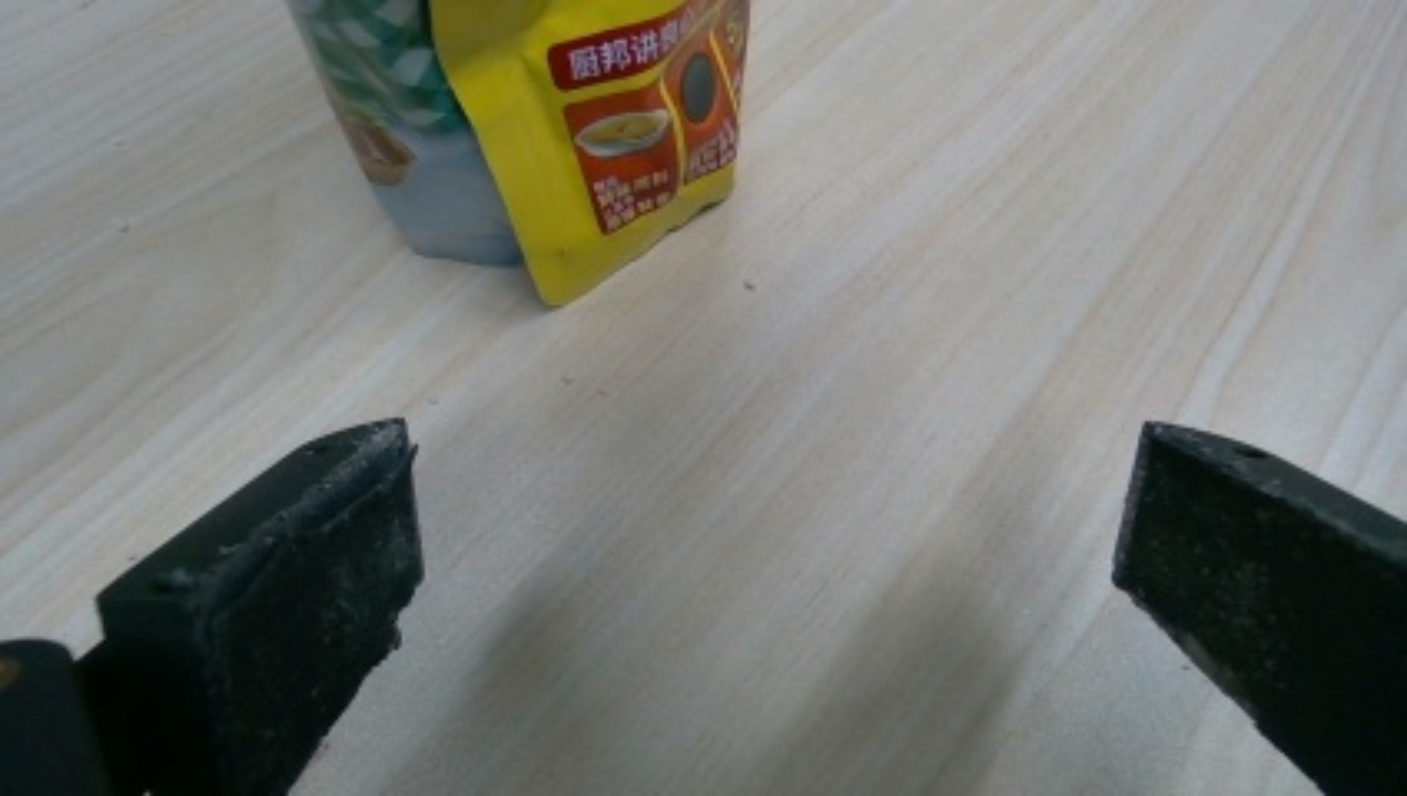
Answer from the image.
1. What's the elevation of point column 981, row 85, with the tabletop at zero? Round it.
0.00 meters
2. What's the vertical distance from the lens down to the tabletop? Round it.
0.12 meters
